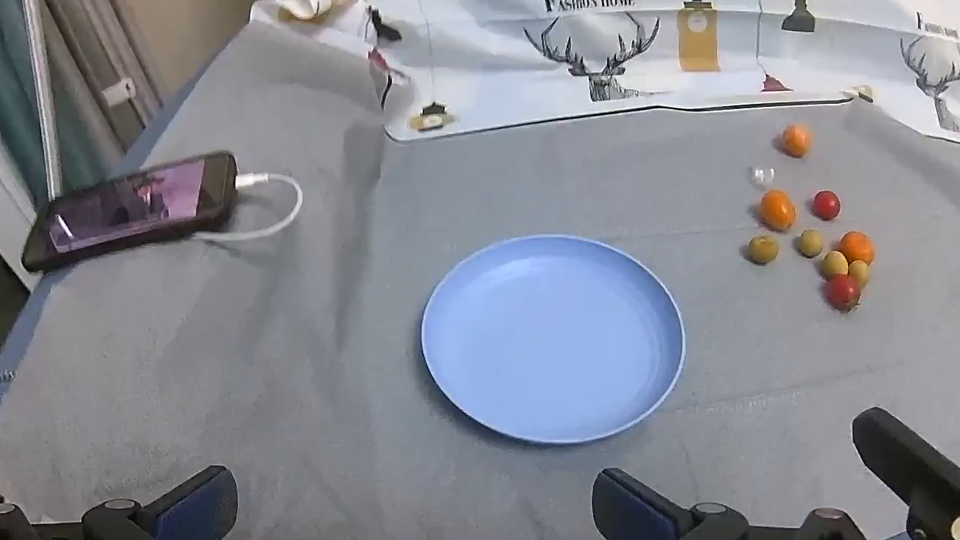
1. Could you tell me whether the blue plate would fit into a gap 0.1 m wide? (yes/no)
No.
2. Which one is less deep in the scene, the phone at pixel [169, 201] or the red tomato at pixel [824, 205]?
phone
